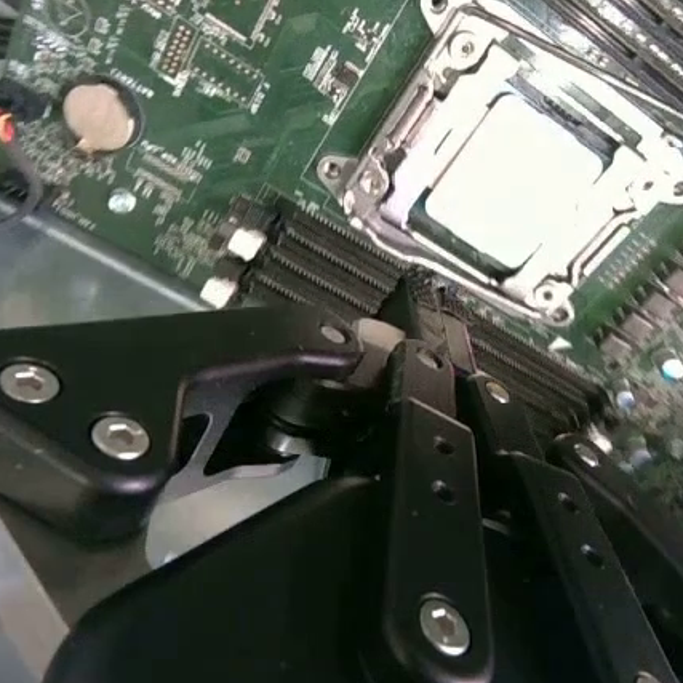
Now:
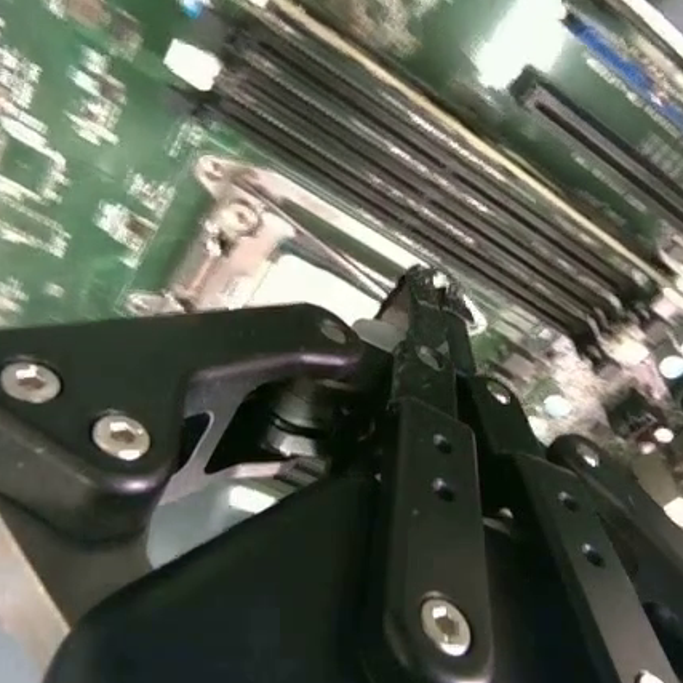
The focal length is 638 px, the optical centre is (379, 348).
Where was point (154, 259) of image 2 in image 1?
[353, 114]
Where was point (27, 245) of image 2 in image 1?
[223, 99]
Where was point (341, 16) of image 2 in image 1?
out of view
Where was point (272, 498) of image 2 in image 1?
hidden
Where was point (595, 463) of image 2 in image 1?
on the gripper
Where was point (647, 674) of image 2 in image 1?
on the gripper
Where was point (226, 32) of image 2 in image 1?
out of view
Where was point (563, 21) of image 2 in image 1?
out of view
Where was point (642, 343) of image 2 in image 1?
out of view
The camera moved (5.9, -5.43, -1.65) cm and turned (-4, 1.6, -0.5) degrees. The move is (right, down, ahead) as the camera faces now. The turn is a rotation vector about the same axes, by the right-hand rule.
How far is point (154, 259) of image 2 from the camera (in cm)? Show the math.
In image 1: (353, 114)
Lens distortion: small
Without the rotation = (353, 114) rotated by (4, -1.6, 0.5) degrees = (336, 61)
Parallax in y = 61 - 259 = -198 px
Pixels from centre = 61 - 348 = -287 px
Depth = (focal length * move down - pixels from centre * move ahead) / parallax = (638 * (-5.43) - (-287) * (-1.65)) / (-198) = (-3464.34 - 473.55) / (-198) = -3937.89 / (-198) = 19.9 cm
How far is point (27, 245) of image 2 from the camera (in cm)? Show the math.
In image 1: (223, 99)
Lens distortion: small
Without the rotation = (223, 99) rotated by (4, -1.6, 0.5) degrees = (201, 43)
Parallax in y = 43 - 245 = -202 px
Pixels from centre = 43 - 348 = -305 px
Depth = (focal length * move down - pixels from centre * move ahead) / parallax = (638 * (-5.43) - (-305) * (-1.65)) / (-202) = (-3464.34 - 503.25) / (-202) = -3967.59 / (-202) = 19.6 cm
